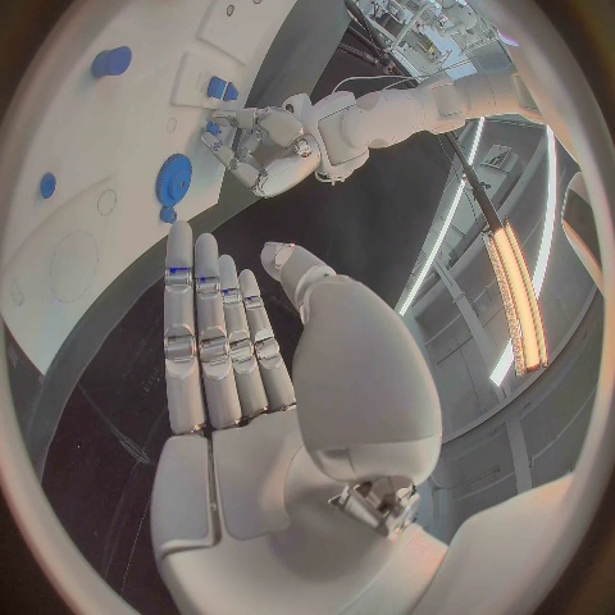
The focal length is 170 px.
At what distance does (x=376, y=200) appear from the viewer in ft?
2.727

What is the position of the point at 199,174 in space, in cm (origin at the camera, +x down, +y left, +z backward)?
(-18.3, 17.5, -23.6)

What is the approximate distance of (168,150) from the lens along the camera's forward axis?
0.145 meters

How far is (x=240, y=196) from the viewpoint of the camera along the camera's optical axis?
469mm

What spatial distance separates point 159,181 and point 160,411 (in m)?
0.697

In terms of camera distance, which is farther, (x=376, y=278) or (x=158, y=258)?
(x=376, y=278)

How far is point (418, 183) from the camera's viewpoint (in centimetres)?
79.6

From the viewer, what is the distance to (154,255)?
0.221 metres

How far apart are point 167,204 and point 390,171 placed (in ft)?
3.347

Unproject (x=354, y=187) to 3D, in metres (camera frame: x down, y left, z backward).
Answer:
(-0.501, -0.281, -0.801)

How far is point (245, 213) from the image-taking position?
31.78 inches

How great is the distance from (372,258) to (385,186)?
0.344 metres

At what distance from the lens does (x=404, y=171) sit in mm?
768

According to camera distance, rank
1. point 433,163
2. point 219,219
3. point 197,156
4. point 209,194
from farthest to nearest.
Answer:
1. point 433,163
2. point 219,219
3. point 209,194
4. point 197,156

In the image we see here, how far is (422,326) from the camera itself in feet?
8.202

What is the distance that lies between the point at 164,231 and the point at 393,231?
3.497 ft

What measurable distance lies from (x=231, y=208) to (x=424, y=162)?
1098mm

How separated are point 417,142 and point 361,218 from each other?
53.1 cm

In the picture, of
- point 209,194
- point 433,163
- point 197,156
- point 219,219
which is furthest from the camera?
point 433,163

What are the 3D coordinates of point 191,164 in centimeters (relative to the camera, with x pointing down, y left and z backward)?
(-17.8, 17.0, -20.3)

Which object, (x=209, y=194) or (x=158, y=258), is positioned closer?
(x=158, y=258)

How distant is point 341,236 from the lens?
2.972 feet

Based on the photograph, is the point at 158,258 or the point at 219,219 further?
the point at 219,219
